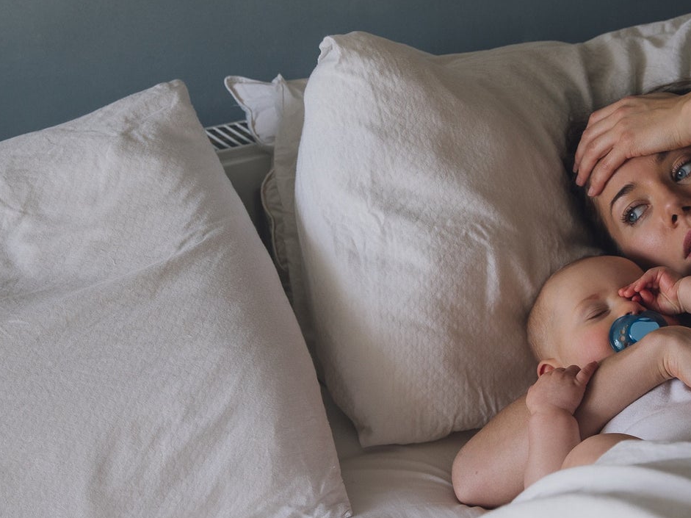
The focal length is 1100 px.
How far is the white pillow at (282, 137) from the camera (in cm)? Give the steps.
Edge pixels: (304, 79), (309, 338)
True size ≈ 33.0 cm
Size in pixels = sqrt((309 - 304)^2 + (338 - 79)^2) = 259 px
Depth = focal length * true size / size in pixels = 1100 * 33.0 / 259 = 140.2 cm
